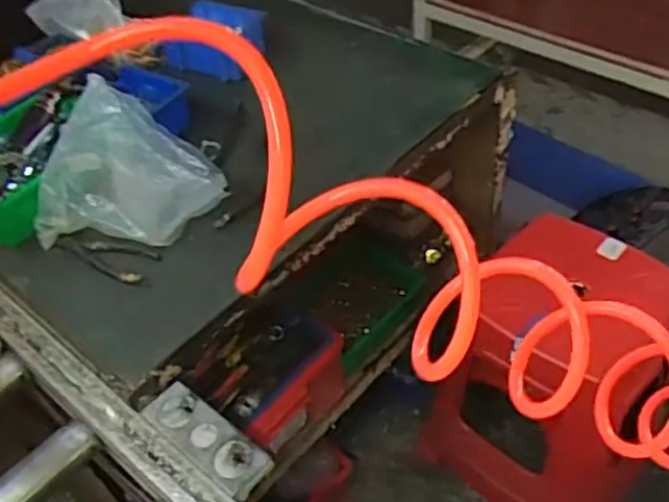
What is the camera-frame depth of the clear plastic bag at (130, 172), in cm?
89.8
